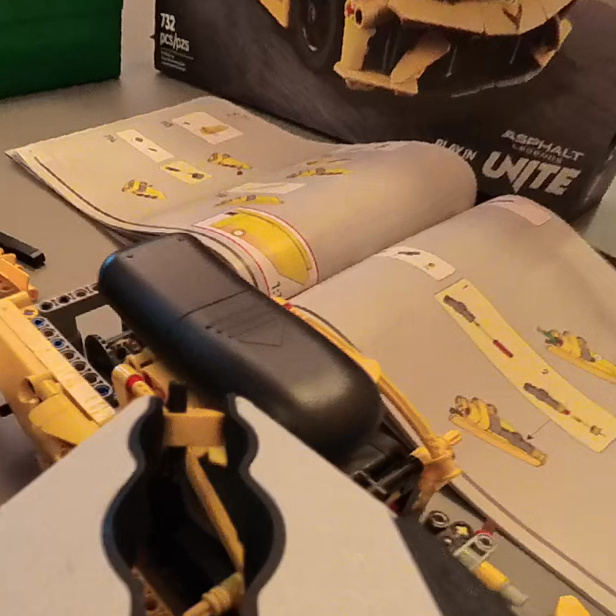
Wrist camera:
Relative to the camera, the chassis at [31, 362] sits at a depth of 0.201 m.
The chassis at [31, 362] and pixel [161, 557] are 0.085 m apart.
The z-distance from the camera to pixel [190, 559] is 0.187 m.
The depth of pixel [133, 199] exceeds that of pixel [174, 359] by 0.228 m.
